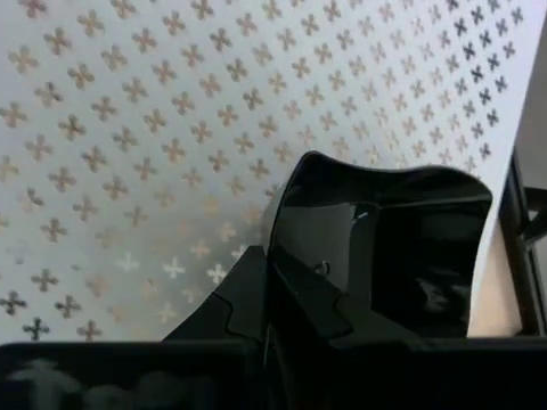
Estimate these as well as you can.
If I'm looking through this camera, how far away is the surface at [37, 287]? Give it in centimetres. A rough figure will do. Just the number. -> 11
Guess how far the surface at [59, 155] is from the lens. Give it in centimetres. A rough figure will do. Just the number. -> 11
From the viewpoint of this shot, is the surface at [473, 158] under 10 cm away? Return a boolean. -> False
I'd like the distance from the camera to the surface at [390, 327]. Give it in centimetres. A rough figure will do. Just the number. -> 7
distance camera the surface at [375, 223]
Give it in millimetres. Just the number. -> 156
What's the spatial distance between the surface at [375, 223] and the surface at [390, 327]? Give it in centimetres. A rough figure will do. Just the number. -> 9
